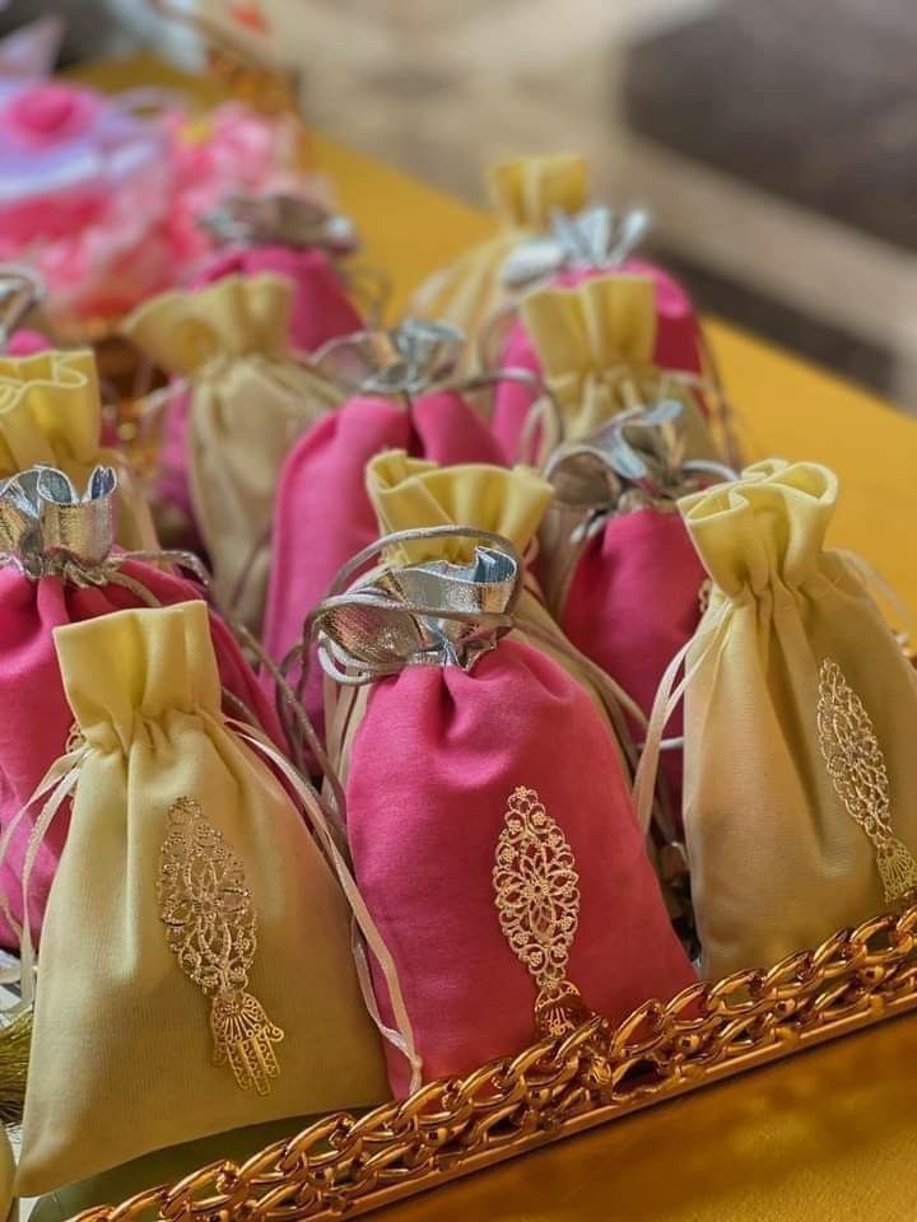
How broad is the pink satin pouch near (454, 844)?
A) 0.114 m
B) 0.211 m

A

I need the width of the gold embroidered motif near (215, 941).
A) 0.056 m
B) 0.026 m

B

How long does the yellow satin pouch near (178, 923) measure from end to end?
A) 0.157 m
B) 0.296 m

A

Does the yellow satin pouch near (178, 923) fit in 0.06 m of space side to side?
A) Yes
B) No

B

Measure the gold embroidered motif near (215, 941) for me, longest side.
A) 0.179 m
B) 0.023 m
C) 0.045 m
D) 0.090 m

D

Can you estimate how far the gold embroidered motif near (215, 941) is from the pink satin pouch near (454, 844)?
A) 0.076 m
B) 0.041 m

A

